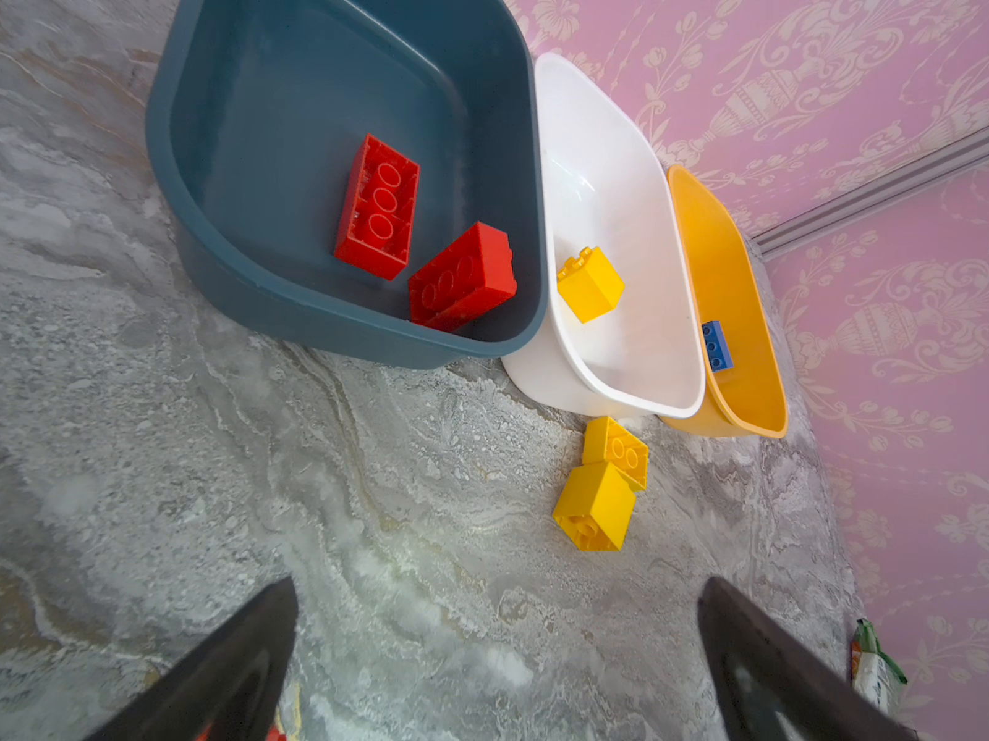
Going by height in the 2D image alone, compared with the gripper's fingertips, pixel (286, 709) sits lower.
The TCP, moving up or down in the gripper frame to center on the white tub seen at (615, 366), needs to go 7.1 cm down.
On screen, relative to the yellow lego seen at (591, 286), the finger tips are lower.
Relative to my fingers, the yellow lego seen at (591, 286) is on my right.
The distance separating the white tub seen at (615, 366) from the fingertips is 27.8 cm.
